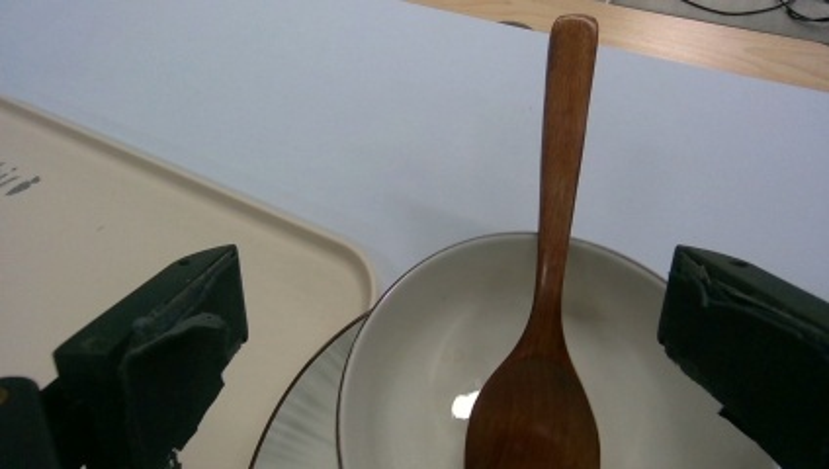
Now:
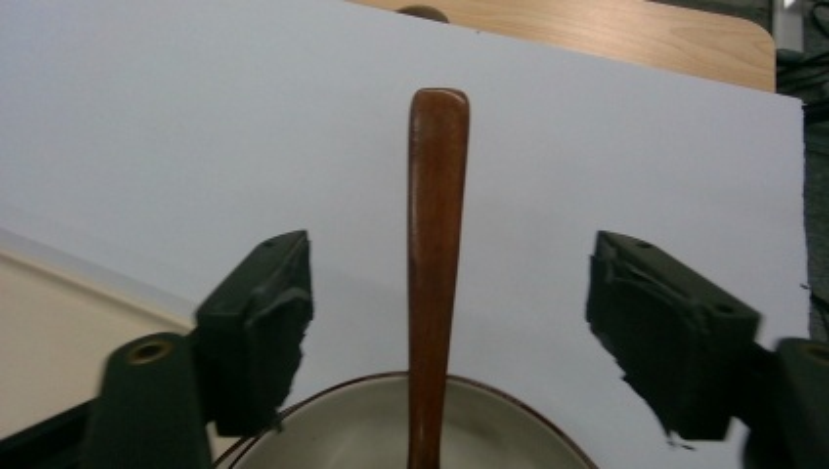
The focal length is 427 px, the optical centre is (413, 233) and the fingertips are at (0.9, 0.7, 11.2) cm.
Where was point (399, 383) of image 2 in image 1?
[525, 242]
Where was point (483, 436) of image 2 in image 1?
[588, 322]
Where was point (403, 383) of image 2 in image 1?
[530, 241]
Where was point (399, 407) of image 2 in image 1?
[522, 266]
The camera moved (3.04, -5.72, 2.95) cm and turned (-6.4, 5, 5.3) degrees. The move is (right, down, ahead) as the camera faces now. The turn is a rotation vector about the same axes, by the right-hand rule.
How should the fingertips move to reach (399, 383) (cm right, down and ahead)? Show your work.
Match in image 1: (525, 242)
Lens distortion: small
Corrected for the turn = (525, 242) rotated by (6.4, -5, -5.3) degrees = (485, 186)
Disparity in y = 186 - 383 = -197 px
Pixels from centre = 186 - 233 = -47 px
Depth = (focal length * move down - pixels from centre * move ahead) / disparity = (427 * (-5.72) - (-47) * 2.95) / (-197) = (-2442.44 - (-138.65)) / (-197) = -2303.79 / (-197) = 11.7 cm
Right of the camera = (x - centre x) * depth / focal length = (399 - 413) * 11.7 / 427 = -0.4 cm
Down from the camera = (y - centre y) * depth / focal length = (383 - 233) * 11.7 / 427 = 4.1 cm
Offset = (right, down, depth) - fingertips = (-0.4, 4.1, 11.7) - (0.9, 0.7, 11.2) = (-1.3, 3.4, 0.5) cm
If I closed now, would that point be between the fingertips? no
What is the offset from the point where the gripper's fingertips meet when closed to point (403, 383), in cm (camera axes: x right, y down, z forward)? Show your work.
Match in image 1: (530, 241)
Lens distortion: small
Corrected for the turn = (530, 241) rotated by (6.4, -5, -5.3) degrees = (489, 185)
Disparity in y = 185 - 383 = -198 px
Pixels from centre = 185 - 233 = -48 px
Depth = (focal length * move down - pixels from centre * move ahead) / disparity = (427 * (-5.72) - (-48) * 2.95) / (-198) = (-2442.44 - (-141.6)) / (-198) = -2300.84 / (-198) = 11.6 cm
Right of the camera = (x - centre x) * depth / focal length = (403 - 413) * 11.6 / 427 = -0.3 cm
Down from the camera = (y - centre y) * depth / focal length = (383 - 233) * 11.6 / 427 = 4.1 cm
Offset = (right, down, depth) - fingertips = (-0.3, 4.1, 11.6) - (0.9, 0.7, 11.2) = (-1.2, 3.4, 0.4) cm
If I closed now, would that point be between the fingertips? no
